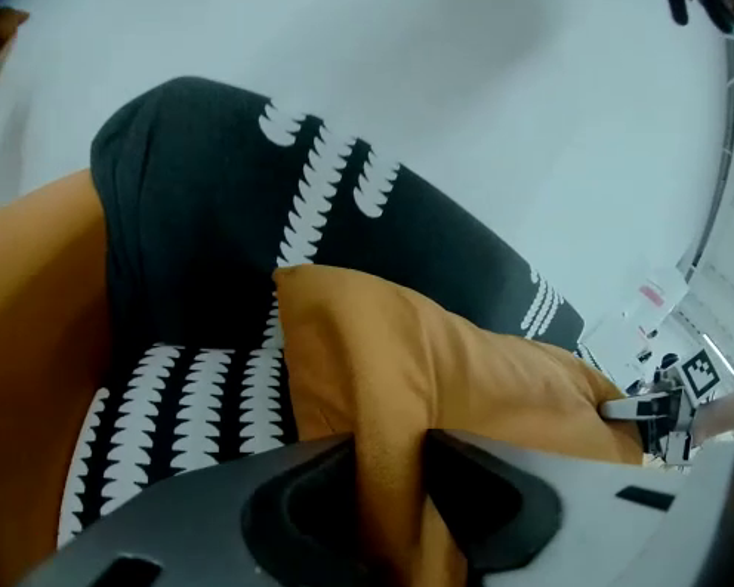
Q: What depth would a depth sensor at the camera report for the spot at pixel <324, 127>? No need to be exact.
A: 9 inches
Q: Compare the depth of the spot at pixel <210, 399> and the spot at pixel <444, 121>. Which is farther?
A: The spot at pixel <444, 121>
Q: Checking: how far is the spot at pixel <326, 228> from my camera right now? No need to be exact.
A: 11 inches
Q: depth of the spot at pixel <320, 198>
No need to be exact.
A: 10 inches
